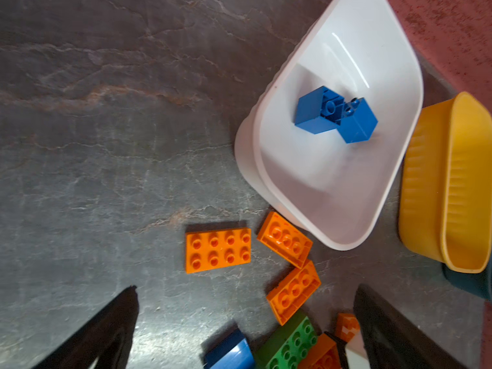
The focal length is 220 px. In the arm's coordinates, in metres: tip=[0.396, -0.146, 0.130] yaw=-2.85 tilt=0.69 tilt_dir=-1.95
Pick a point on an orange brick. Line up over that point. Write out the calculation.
Orange brick: at (215, 249)
Where the gripper would land: (187, 242)
Offset right in the picture ≈ 0.026 m
Offset up in the picture ≈ -0.009 m
Picture right, in the arm's axes = (cos(yaw), sin(yaw)) = (cos(-2.85), sin(-2.85)) = (-0.958, -0.287)
Picture up, in the arm's axes = (-sin(yaw), cos(yaw)) = (0.287, -0.958)
Move = offset right × picture right + offset up × picture up = 0.026 × (-0.958, -0.287) + (-0.009) × (0.287, -0.958) = (-0.027, 0.001) m
Target = tip + move = (0.396, -0.146) + (-0.027, 0.001) = (0.369, -0.145) m
Distance to move = √((-0.027)² + 0.001²) = 0.027 m
Lined up before moving (within 0.02 m)? 0.027 ≥ 0.02, so no
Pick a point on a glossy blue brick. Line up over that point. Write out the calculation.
Glossy blue brick: at (358, 121)
Where the gripper would land: (187, 242)
Offset right in the picture ≈ 0.194 m
Offset up in the picture ≈ 0.115 m
Picture right, in the arm's axes = (cos(yaw), sin(yaw)) = (cos(-2.85), sin(-2.85)) = (-0.958, -0.287)
Picture up, in the arm's axes = (-sin(yaw), cos(yaw)) = (0.287, -0.958)
Move = offset right × picture right + offset up × picture up = 0.194 × (-0.958, -0.287) + 0.115 × (0.287, -0.958) = (-0.153, -0.166) m
Target = tip + move = (0.396, -0.146) + (-0.153, -0.166) = (0.243, -0.312) m
Distance to move = √((-0.153)² + (-0.166)²) = 0.226 m
Lined up before moving (within 0.02 m)? 0.226 ≥ 0.02, so no
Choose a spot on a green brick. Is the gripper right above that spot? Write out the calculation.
Green brick: at (291, 341)
Where the gripper would land: (187, 242)
Offset right in the picture ≈ 0.106 m
Offset up in the picture ≈ -0.106 m
Picture right, in the arm's axes = (cos(yaw), sin(yaw)) = (cos(-2.85), sin(-2.85)) = (-0.958, -0.287)
Picture up, in the arm's axes = (-sin(yaw), cos(yaw)) = (0.287, -0.958)
Move = offset right × picture right + offset up × picture up = 0.106 × (-0.958, -0.287) + (-0.106) × (0.287, -0.958) = (-0.132, 0.071) m
Target = tip + move = (0.396, -0.146) + (-0.132, 0.071) = (0.264, -0.075) m
Distance to move = √((-0.132)² + 0.071²) = 0.150 m
Lined up (within 0.02 m)? 0.150 ≥ 0.02, so no
